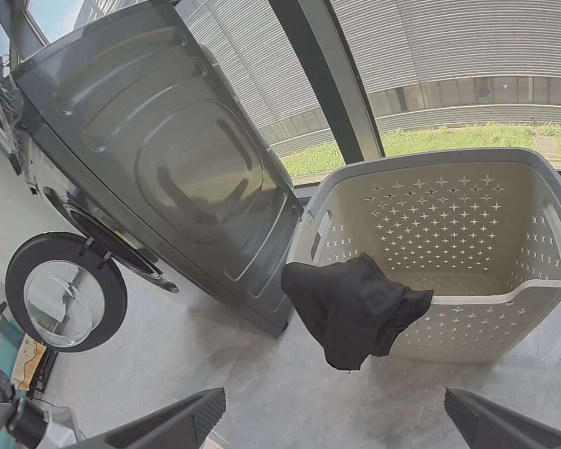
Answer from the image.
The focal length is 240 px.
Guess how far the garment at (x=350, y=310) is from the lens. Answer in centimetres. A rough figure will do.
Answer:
24
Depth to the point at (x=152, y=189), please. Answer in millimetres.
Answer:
418
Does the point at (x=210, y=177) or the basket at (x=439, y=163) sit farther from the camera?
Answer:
point at (x=210, y=177)
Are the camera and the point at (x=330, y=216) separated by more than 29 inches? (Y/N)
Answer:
N.
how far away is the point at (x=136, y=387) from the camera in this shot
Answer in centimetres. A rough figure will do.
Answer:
87
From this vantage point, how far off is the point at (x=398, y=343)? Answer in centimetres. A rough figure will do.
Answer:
37
